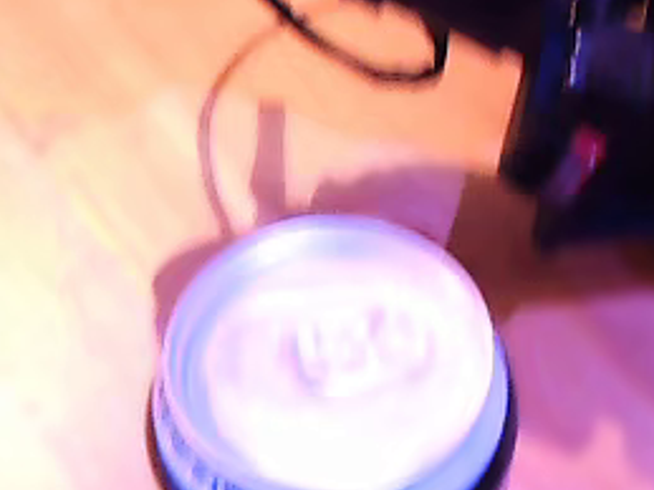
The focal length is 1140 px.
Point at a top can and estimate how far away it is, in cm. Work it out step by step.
Pixel: (332, 390)
Edge pixels: (157, 386), (508, 386)
Size in the image = 508 - 157 = 351 px
Real size ≈ 5.7 cm
Distance from the camera = focal length · real size / size in the image = 1140 · 5.7 / 351 = 18.5 cm
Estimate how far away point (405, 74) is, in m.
0.38
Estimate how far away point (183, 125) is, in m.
0.38
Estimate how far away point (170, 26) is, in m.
0.40
